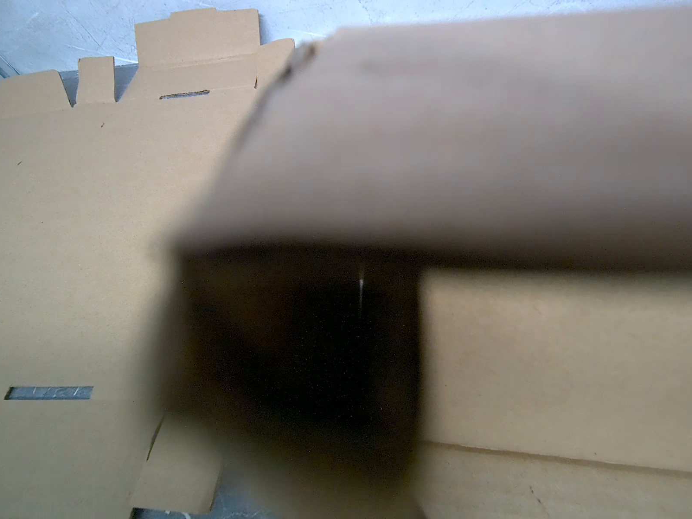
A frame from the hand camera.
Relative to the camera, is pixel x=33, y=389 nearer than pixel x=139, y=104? yes
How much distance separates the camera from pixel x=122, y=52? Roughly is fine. 38 centimetres
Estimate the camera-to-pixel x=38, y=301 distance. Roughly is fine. 22 centimetres
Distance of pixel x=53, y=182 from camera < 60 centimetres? yes
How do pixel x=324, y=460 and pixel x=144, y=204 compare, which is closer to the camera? pixel x=324, y=460
